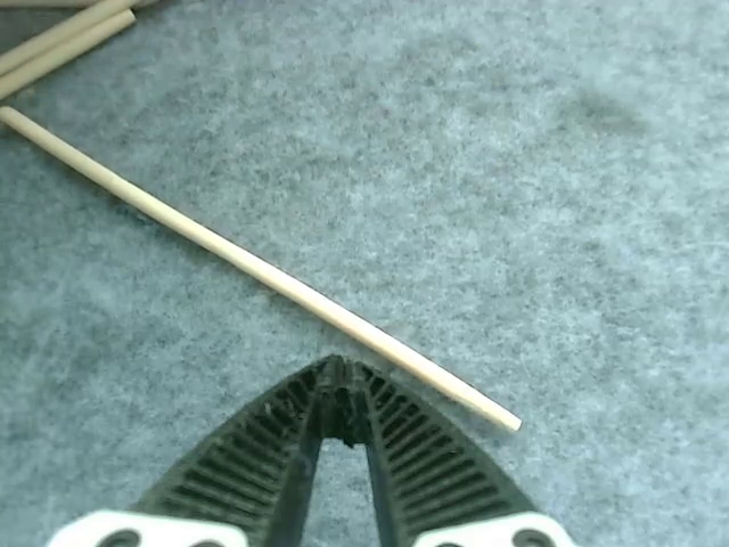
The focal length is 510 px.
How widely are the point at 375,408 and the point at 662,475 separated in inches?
3.45

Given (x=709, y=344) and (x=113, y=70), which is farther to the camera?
(x=113, y=70)

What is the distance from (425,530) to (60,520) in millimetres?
118

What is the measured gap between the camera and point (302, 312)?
0.154 m

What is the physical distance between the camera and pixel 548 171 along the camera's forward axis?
16.2 centimetres

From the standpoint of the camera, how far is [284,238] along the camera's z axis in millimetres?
160

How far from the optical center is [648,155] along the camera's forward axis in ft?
0.531

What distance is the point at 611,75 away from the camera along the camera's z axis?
17.0 cm

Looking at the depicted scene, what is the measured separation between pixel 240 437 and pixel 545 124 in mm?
133

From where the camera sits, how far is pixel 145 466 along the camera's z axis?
14.4cm

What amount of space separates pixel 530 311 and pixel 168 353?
4.24 inches

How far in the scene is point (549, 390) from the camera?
0.145 m

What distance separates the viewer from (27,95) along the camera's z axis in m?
0.179

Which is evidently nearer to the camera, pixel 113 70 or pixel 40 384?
pixel 40 384

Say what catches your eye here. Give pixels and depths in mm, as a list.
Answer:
- diagonal chopstick [261,270]: 155 mm

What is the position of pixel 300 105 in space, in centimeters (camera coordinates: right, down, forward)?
(-2.6, -5.6, 17.2)

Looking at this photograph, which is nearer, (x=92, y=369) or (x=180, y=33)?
(x=92, y=369)

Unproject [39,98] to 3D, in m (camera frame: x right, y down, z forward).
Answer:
(-0.118, -0.061, 0.179)
